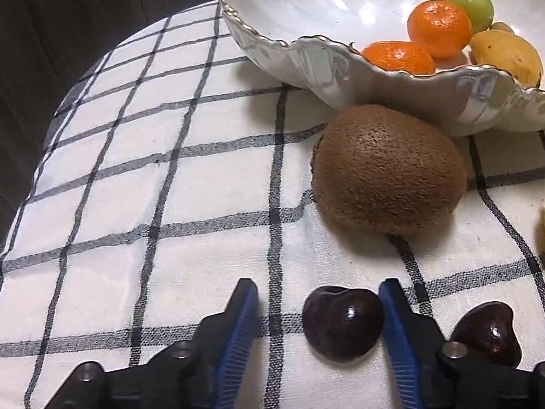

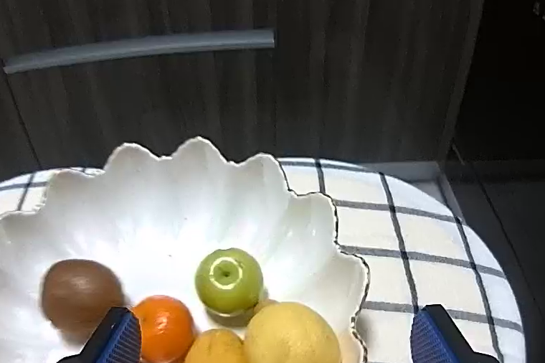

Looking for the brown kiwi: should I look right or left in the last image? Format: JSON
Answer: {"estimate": "left"}
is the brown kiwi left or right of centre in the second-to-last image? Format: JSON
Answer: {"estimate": "right"}
